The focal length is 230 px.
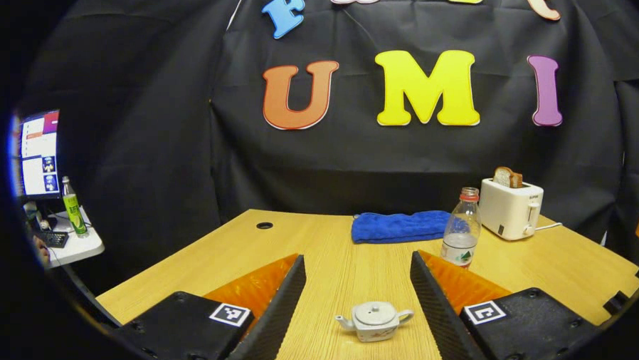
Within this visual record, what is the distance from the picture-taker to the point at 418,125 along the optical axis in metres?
0.632

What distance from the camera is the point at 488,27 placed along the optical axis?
462mm

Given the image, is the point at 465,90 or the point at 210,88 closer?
the point at 465,90

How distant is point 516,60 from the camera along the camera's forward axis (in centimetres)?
44.6

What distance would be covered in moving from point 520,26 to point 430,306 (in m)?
1.031

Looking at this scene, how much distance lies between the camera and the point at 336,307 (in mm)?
321

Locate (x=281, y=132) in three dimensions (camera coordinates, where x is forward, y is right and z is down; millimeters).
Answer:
(777, -137, -186)

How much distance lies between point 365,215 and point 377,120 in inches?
13.18

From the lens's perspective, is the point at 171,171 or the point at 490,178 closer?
the point at 490,178

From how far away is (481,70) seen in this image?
516 millimetres

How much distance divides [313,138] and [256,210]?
0.361m

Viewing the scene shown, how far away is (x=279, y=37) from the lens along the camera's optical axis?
0.770 meters

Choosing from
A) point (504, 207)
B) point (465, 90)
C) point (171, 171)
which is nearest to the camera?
point (504, 207)

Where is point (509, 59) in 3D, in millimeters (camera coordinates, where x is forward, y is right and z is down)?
(458, 626, -461)

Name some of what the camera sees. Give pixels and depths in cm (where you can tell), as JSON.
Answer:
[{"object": "wooden table", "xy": [334, 244], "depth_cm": 55.5}, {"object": "monitor", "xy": [39, 153]}, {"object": "small white teapot", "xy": [373, 321], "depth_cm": 21.1}, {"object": "white toaster", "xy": [511, 207], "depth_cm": 40.6}, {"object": "folded blue cloth", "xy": [398, 227], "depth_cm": 57.0}, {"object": "green bottle", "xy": [73, 207]}]

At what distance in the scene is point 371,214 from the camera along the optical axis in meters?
0.660

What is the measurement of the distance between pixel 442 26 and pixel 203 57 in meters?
0.956

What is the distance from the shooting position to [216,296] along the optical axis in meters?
0.091
